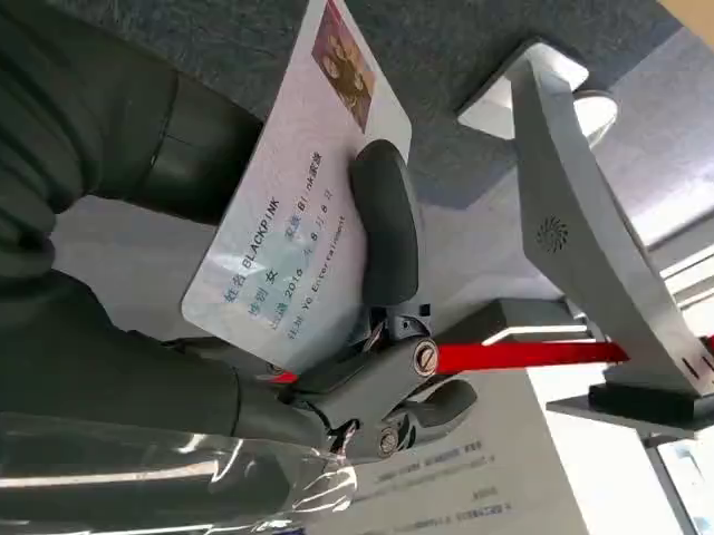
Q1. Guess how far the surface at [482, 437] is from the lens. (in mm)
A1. approximately 3175 mm

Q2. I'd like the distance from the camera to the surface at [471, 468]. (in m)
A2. approximately 3.200 m

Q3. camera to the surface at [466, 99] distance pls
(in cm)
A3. approximately 143.1 cm

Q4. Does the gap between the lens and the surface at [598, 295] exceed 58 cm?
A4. yes

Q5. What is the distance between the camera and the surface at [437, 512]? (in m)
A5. approximately 3.371 m

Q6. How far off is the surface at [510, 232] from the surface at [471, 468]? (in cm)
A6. approximately 176.5 cm

